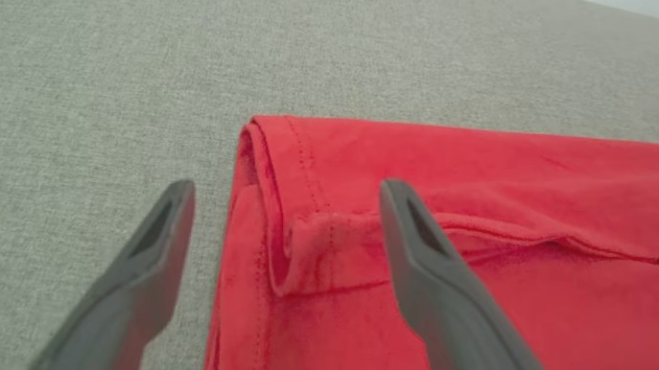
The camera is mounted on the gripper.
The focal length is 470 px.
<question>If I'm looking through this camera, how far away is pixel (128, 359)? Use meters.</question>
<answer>It's 0.07m away.</answer>
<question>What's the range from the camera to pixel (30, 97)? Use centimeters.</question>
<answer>I'd estimate 18cm.</answer>
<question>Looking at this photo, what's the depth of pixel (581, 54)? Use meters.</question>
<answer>Close to 0.31m.</answer>
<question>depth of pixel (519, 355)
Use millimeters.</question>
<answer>Maybe 69mm.</answer>
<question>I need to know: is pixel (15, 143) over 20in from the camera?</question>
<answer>No</answer>
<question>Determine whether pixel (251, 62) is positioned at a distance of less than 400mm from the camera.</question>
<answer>Yes</answer>
